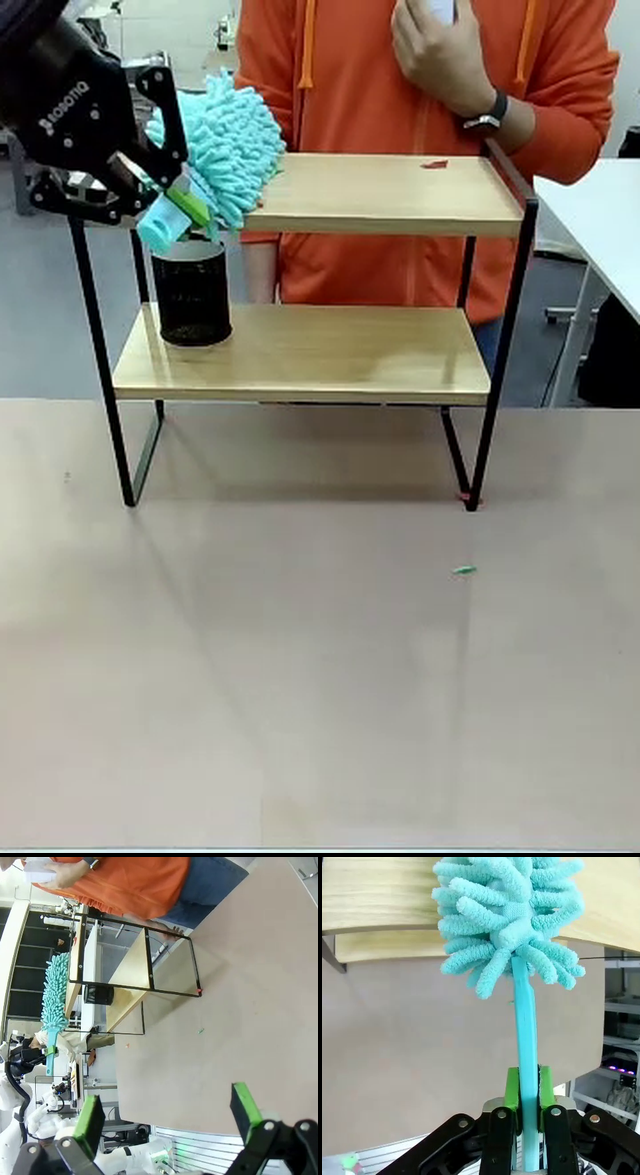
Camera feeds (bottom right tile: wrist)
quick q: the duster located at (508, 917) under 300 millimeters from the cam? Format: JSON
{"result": true}
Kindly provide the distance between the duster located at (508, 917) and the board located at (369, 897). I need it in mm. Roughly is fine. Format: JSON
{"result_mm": 76}
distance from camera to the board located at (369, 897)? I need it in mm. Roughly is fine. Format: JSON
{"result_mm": 109}
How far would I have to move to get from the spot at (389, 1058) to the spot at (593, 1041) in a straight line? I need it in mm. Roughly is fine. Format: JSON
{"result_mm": 667}
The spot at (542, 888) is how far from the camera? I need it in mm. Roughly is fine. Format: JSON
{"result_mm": 117}
